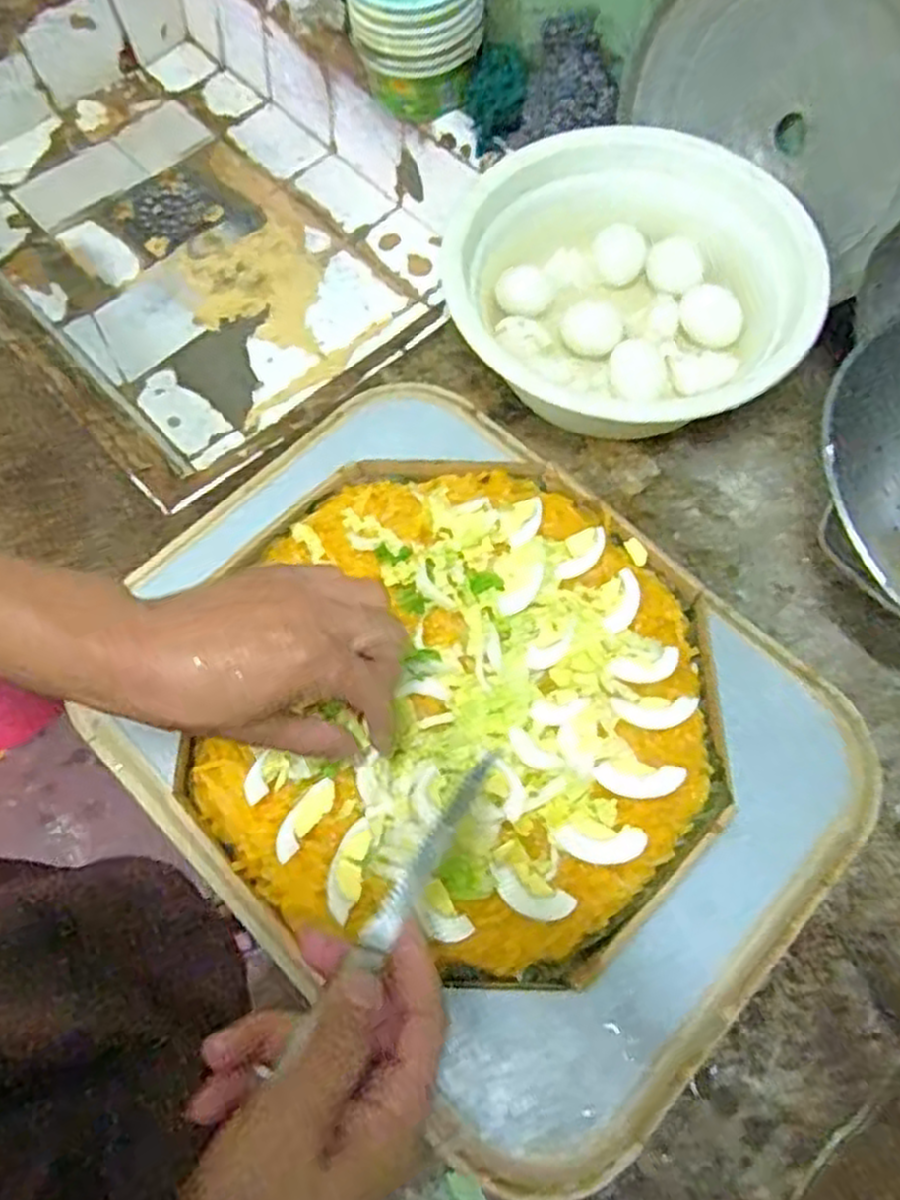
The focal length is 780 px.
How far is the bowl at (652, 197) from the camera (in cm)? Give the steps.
Opposite edges: (439, 275), (830, 275)
Real size: about 29.0 cm
Size in pixels = 830 - 439 = 391 px
Depth = focal length * real size / size in pixels = 780 * 29.0 / 391 = 57.9 cm
